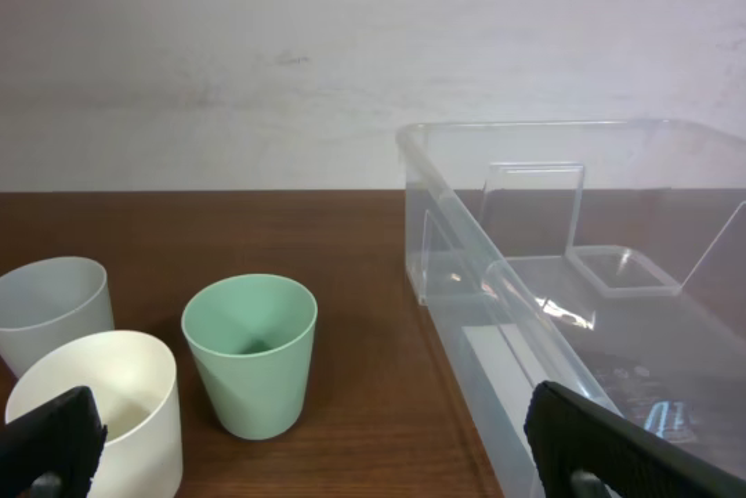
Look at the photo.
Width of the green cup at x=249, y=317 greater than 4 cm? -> yes
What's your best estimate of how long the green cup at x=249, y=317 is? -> about 10.0 cm
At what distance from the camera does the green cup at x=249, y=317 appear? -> about 30.4 cm
